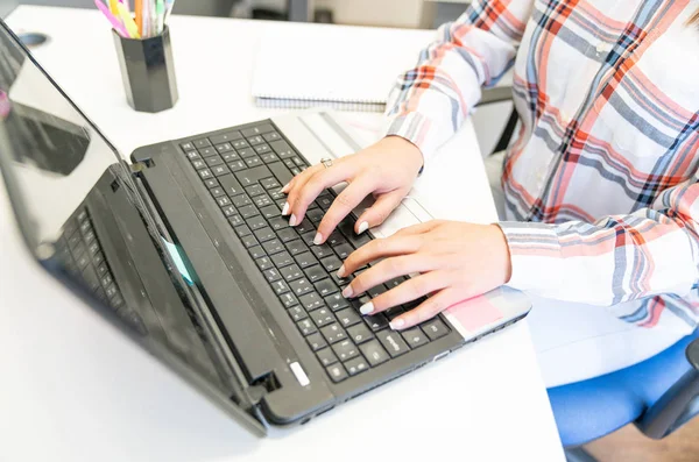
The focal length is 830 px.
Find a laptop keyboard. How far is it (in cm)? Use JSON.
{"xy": [296, 253], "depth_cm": 82.5}
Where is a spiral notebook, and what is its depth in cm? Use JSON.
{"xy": [333, 65], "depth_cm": 113.9}
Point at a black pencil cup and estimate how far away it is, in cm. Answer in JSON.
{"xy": [147, 71], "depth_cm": 101.0}
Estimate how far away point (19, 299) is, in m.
0.789
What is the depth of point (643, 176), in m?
0.958
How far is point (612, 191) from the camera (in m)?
1.009
